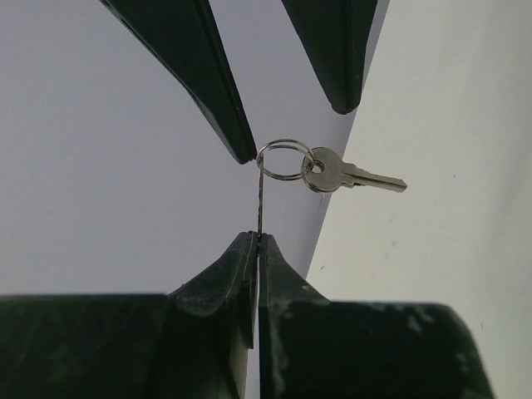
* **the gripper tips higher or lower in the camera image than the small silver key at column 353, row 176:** lower
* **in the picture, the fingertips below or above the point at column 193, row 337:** above
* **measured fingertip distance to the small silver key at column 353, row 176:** 5 centimetres
